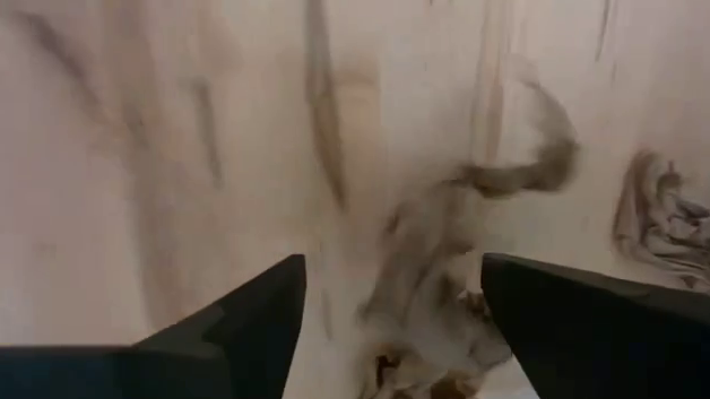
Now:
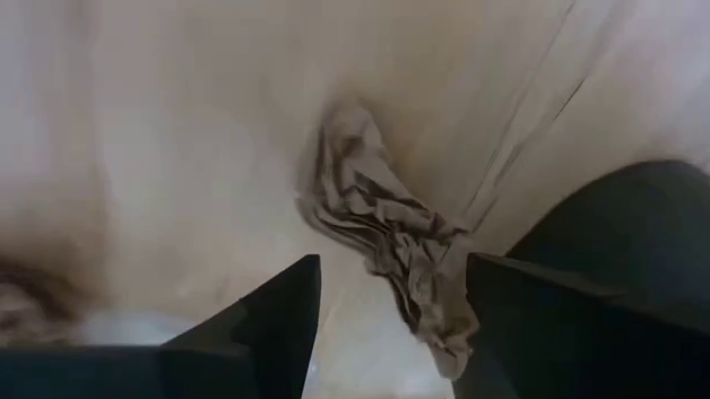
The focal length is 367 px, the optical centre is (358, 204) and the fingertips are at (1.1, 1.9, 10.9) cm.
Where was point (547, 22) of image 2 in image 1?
out of view
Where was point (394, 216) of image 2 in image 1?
out of view
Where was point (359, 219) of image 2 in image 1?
[683, 244]
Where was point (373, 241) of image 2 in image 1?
[699, 262]
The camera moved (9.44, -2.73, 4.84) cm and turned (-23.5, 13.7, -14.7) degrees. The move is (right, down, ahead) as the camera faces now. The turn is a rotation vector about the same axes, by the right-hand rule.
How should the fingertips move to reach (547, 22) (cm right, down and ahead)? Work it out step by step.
In image 1: out of view, so can't triangulate
Estimated depth: about 10.4 cm
Right of the camera = (x - centre x) * depth / focal length = (547 - 358) * 10.4 / 367 = 5.4 cm
Down from the camera = (y - centre y) * depth / focal length = (22 - 204) * 10.4 / 367 = -5.2 cm
From the fingertips = (right, down, depth) - fingertips = (5.4, -5.2, 10.4) - (1.1, 1.9, 10.9) = (4.3, -7.1, -0.5) cm
Between the fingers? no
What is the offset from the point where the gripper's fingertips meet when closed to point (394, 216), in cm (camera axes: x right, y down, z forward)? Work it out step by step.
In image 1: out of view, so can't triangulate
Estimated depth: about 12.7 cm
Right of the camera = (x - centre x) * depth / focal length = (394 - 358) * 12.7 / 367 = 1.2 cm
Down from the camera = (y - centre y) * depth / focal length = (216 - 204) * 12.7 / 367 = 0.4 cm
From the fingertips = (right, down, depth) - fingertips = (1.2, 0.4, 12.7) - (1.1, 1.9, 10.9) = (0.1, -1.5, 1.8) cm
Between the fingers? no
